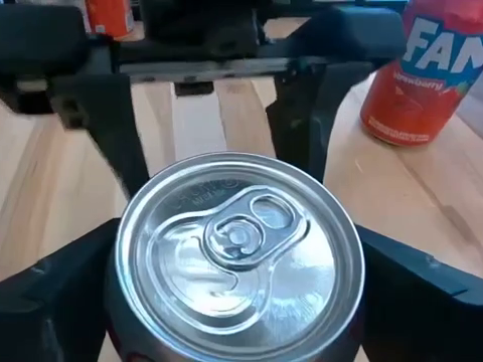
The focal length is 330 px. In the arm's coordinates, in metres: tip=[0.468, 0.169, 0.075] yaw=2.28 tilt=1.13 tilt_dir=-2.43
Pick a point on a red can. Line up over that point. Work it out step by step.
Red can: at (107, 15)
Spot straight below the gripper: (231, 236)
Gap right in the image: about -0.120 m
Gap up in the image: about 0.340 m
Image right, in the arm's axes = (cos(yaw), sin(yaw)) = (cos(2.28), sin(2.28)) = (-0.651, 0.759)
Image up, in the arm's axes = (-sin(yaw), cos(yaw)) = (-0.759, -0.651)
Move = gap right * image right + gap up * image up = -0.120 * (-0.651, 0.759) + 0.340 * (-0.759, -0.651) = (-0.180, -0.312) m
Target = tip + move = (0.468, 0.169) + (-0.180, -0.312) = (0.288, -0.143) m
Distance to move = sqrt((-0.180)^2 + (-0.312)^2) = 0.360 m
Lined up already (within 0.02 m)? 0.360 >= 0.02, so no
